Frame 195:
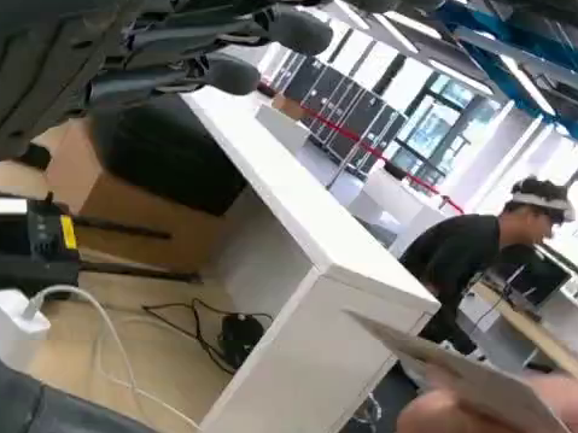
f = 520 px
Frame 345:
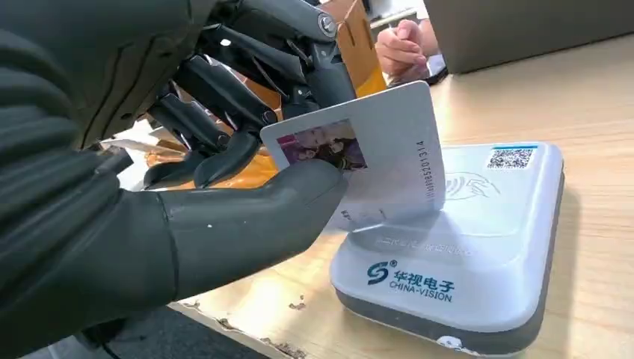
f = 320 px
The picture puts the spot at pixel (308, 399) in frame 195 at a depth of 54 cm.
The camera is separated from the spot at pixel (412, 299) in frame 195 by 53 cm.
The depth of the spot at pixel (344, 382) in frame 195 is 55 cm.
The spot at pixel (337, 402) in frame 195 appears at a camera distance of 56 cm.
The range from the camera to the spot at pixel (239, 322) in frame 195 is 72 cm.
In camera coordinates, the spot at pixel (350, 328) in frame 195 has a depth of 52 cm.
